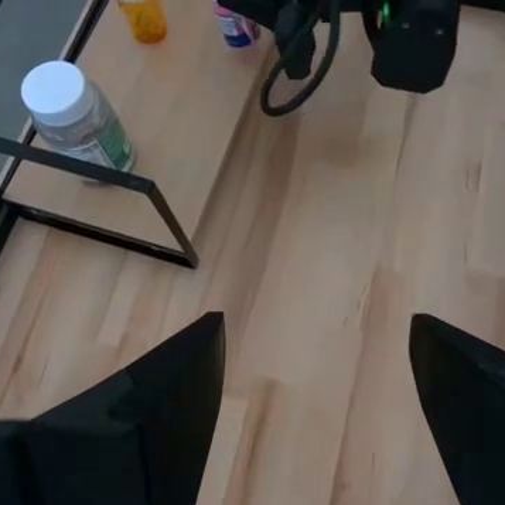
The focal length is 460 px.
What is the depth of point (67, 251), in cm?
47.9
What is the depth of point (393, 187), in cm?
50.4
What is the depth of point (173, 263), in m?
0.475
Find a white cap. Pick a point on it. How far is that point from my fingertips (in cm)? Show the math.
Where the fingertips would meet: at (325, 338), depth ≈ 11.0 cm
White cap: at (58, 94), depth ≈ 35.2 cm
Forward = object depth - fingertip depth = 35.2 - 11.0 = 24.2 cm
Right of the fingertips ≈ -18.4 cm
Down from the fingertips ≈ -14.7 cm
Distance = √(forward² + right² + down²) = √(24.2² + (-18.4)² + (-14.7)²) = 33.8 cm
